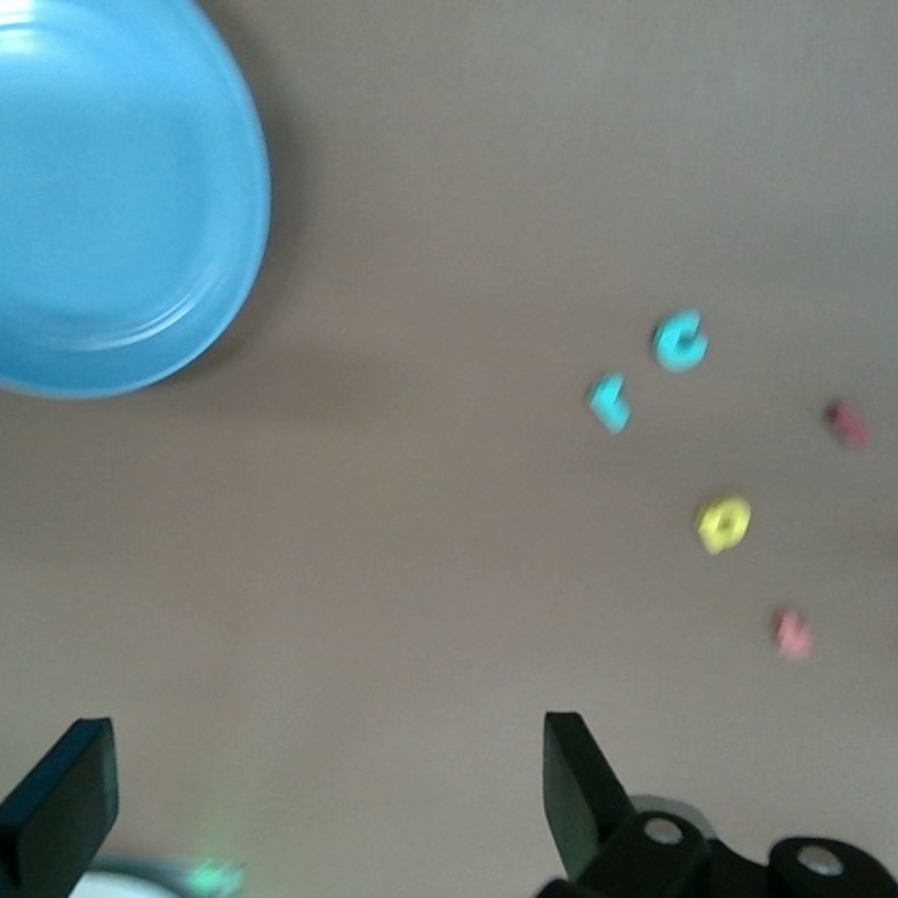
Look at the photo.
Q: If the gripper is at the image centre, which way, left or right, must it move in the image to get away from the blue p-shaped letter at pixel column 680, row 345?
A: left
Q: To put the blue p-shaped letter at the image centre by sliding the object itself, should it move right or left?
A: left
